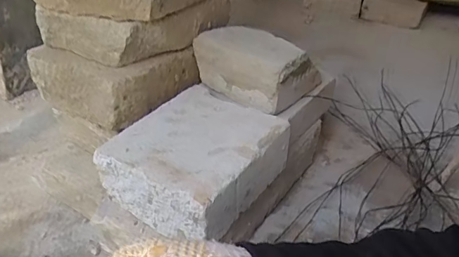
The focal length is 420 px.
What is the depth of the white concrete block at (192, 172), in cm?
66.8
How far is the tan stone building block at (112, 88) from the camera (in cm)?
76.7
